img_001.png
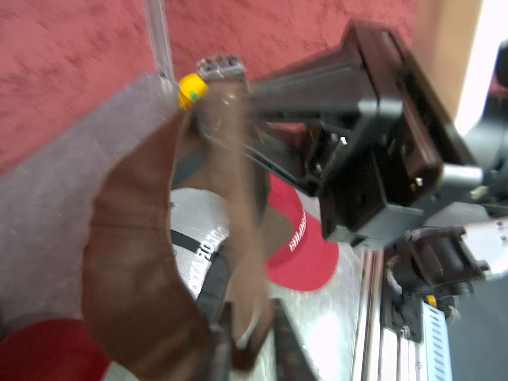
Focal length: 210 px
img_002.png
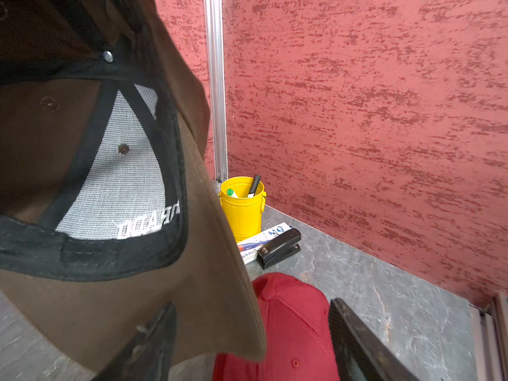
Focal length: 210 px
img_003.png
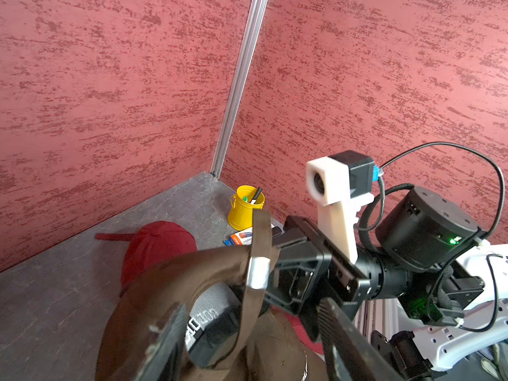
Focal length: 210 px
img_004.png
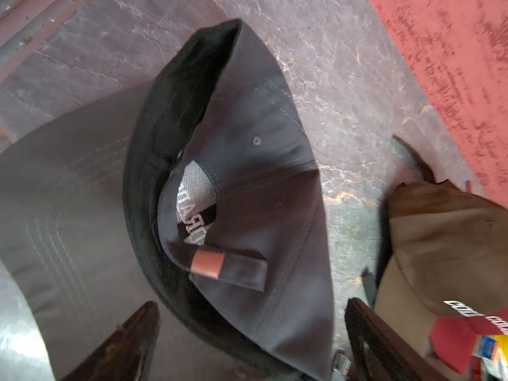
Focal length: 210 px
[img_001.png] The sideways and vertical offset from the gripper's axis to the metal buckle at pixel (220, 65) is 0.5 inches left and 3.6 inches up.
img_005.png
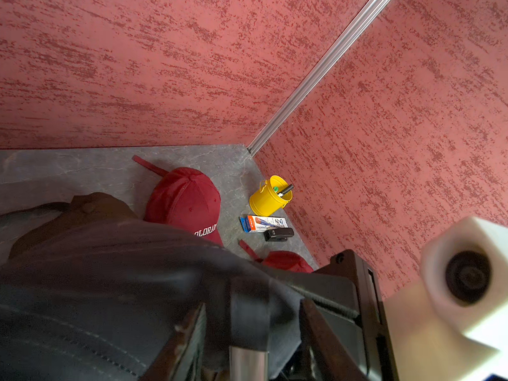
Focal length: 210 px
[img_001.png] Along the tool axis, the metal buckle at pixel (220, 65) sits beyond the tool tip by 1.7 inches.
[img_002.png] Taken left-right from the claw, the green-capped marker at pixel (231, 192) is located 1.8 inches left.
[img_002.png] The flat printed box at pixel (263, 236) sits 15.9 inches from the gripper's fingertips.
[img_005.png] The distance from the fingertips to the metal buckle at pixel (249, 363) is 0.8 inches.
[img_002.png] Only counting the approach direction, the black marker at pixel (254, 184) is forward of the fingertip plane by 14.9 inches.
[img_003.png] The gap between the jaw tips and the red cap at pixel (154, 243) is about 16.3 inches.
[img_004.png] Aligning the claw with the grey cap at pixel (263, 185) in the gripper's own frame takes 0.4 inches right and 0.3 inches up.
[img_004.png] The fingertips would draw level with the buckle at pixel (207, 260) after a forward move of 1.8 inches.
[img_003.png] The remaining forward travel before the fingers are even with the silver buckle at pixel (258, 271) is 2.2 inches.
